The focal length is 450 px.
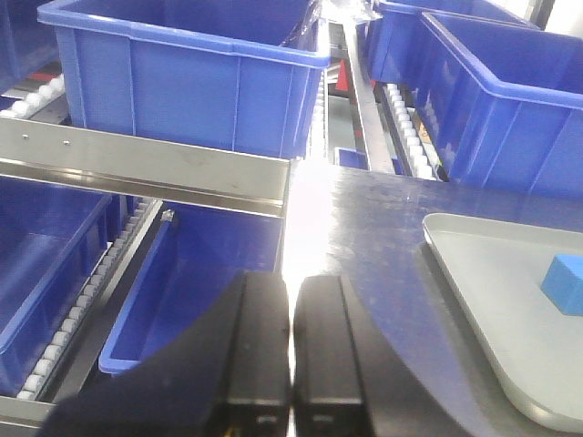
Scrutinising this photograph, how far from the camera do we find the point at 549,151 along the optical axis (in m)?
0.59

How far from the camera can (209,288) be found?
3.678 ft

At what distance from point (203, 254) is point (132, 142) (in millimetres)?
618

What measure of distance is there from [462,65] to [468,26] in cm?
29.2

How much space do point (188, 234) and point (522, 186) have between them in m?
0.80

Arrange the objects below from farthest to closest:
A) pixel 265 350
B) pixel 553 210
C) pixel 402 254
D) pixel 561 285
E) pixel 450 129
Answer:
pixel 450 129 > pixel 553 210 > pixel 402 254 > pixel 561 285 > pixel 265 350

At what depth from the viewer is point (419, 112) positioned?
2.788ft

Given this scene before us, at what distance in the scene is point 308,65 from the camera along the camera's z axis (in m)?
0.53

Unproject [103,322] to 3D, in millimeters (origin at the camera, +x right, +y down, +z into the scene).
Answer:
(-420, 285, 1053)

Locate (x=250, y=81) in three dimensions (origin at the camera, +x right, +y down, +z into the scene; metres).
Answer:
(-0.042, -0.144, 0.550)

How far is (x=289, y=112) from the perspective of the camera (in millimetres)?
576

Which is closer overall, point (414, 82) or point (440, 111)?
point (440, 111)

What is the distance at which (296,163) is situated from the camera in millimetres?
578

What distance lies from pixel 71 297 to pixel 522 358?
0.99 m

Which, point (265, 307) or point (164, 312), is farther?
point (164, 312)

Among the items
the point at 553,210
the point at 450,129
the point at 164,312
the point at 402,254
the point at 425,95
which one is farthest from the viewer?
the point at 164,312

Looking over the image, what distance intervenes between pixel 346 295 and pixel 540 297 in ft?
1.13

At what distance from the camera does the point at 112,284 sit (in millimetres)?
1160

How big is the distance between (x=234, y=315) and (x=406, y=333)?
0.856 ft

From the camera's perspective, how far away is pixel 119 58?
0.55 meters

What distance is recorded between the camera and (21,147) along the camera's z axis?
0.63 m

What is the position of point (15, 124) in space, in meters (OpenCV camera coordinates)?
(-0.358, -0.101, 0.603)

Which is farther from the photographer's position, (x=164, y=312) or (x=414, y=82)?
(x=164, y=312)
